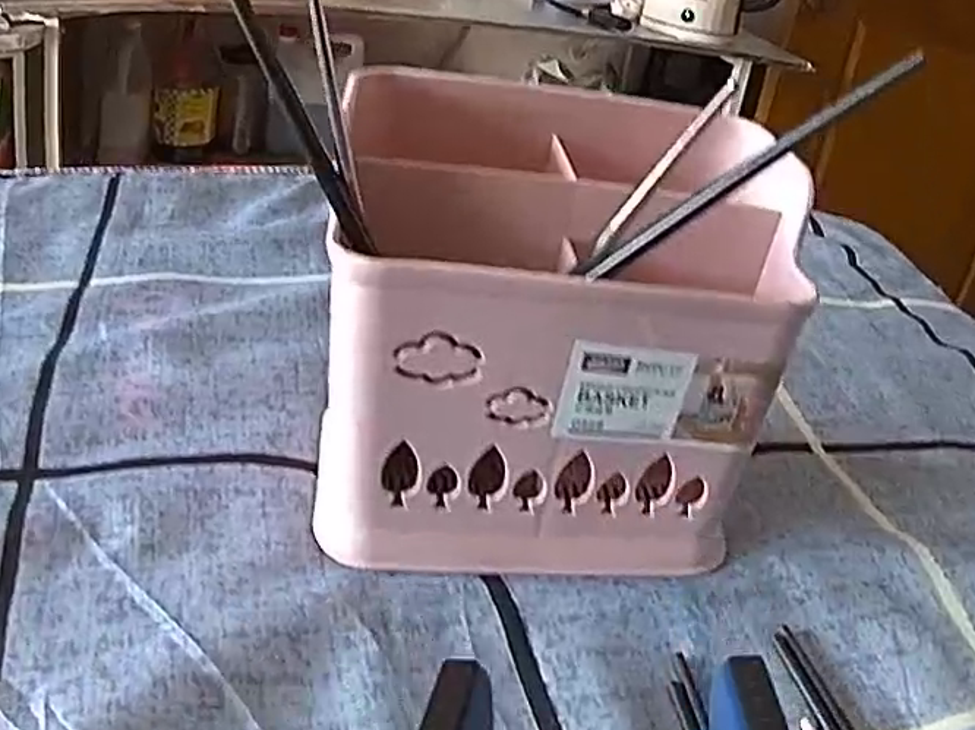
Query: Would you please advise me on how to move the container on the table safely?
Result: Please keep it upright and lift it gently so that the thin sticks inside don't fall out.
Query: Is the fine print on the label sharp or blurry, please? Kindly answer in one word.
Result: Blurry
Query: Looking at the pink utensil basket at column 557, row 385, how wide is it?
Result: 13.9 cm
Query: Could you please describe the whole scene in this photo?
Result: A pink plastic basket with divided compartments stands on a bluish-grey cloth patterned with dark and light lines, with several thin sticks poking out of its top. Its front has cloud and tree designs and a paper label, and the dark and blue tips of a gripper show at the bottom edge. Behind the table is a cluttered shelf with bottles and other items, beside a brown wooden surface.
